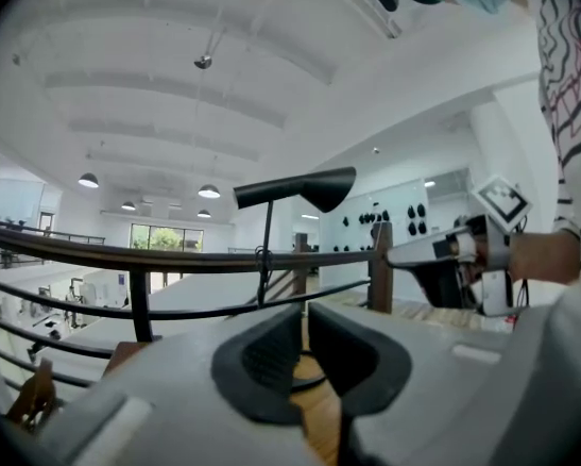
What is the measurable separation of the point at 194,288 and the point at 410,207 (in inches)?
154.77

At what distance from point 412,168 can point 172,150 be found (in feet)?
19.325

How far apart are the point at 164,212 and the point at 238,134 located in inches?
169.10

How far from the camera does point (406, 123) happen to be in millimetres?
1262

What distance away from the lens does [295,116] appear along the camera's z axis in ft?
9.284

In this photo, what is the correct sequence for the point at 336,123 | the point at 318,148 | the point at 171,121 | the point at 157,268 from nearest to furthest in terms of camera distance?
1. the point at 157,268
2. the point at 336,123
3. the point at 318,148
4. the point at 171,121

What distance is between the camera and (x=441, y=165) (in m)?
2.287

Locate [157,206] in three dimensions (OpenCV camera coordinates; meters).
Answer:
(-5.021, -0.926, 5.072)

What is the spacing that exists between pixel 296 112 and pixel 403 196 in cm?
285.6

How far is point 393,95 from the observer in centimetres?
123.4

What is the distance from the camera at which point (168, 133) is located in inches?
116.84

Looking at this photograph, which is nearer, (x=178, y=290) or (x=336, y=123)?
(x=178, y=290)

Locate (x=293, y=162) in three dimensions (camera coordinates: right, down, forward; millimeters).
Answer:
(54, -1322, 2834)

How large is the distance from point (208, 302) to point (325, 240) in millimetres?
3351

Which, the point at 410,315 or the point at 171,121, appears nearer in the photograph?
the point at 410,315

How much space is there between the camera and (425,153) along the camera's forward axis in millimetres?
2479

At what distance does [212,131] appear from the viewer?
320.6 cm

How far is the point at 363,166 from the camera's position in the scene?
12.035 ft

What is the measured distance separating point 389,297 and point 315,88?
11.157ft

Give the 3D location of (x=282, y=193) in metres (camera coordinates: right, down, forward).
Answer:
(-0.019, -0.086, 0.341)

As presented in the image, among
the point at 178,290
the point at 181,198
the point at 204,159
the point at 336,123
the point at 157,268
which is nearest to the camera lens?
the point at 157,268

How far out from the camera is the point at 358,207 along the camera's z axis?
12.687ft

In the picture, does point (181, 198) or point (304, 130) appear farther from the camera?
point (181, 198)
